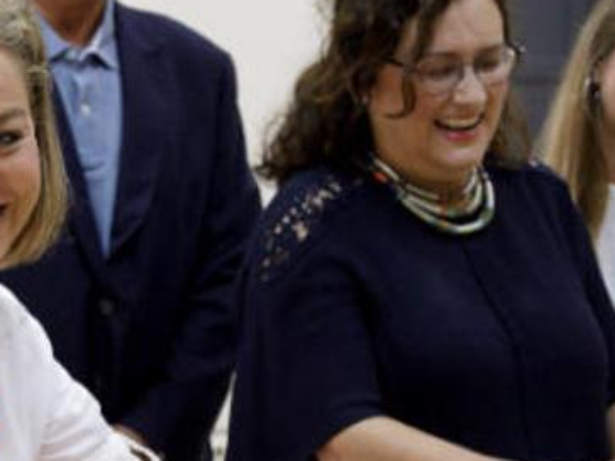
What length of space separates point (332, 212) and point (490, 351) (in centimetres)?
26

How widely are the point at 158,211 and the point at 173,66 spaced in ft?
0.83

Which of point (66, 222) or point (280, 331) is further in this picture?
point (66, 222)

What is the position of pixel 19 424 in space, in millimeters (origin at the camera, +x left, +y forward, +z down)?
(310, 2069, 209)

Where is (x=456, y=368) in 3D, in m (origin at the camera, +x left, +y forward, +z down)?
(-0.18, 2.37, 0.17)

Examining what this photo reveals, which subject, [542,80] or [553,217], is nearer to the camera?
[553,217]

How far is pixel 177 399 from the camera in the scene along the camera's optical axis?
9.65ft

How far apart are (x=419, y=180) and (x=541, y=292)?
0.21m

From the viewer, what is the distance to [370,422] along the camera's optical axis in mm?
2309

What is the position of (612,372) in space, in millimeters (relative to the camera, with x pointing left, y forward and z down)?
(-407, 2630, 190)

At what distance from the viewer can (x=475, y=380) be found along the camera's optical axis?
238 centimetres

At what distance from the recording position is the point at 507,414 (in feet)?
7.89

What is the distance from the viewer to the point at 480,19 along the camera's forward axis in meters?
2.48

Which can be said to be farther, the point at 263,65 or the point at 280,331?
the point at 263,65

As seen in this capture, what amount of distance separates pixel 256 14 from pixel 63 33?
2.24 m

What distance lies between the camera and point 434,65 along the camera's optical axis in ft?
8.09

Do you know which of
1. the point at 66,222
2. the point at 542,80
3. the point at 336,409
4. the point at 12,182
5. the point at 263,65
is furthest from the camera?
the point at 542,80

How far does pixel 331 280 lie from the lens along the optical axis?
2383 millimetres

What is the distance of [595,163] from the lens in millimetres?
3062

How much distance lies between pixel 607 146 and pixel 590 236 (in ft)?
1.18

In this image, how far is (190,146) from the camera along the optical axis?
3.03 metres

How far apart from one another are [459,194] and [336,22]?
0.27 m

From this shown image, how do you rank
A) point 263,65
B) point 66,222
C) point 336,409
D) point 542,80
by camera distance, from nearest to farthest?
point 336,409, point 66,222, point 263,65, point 542,80
